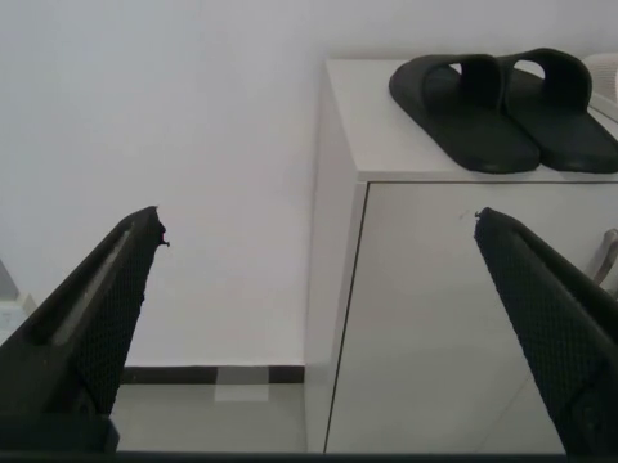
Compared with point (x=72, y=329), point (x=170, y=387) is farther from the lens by 0.831 m.
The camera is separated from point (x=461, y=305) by 0.420 m.
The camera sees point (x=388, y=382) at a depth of 0.506 m.
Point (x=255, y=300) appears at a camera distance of 0.781 m.
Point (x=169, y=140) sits 0.574 m from the camera.
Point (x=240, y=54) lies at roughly 0.520 m from the camera.
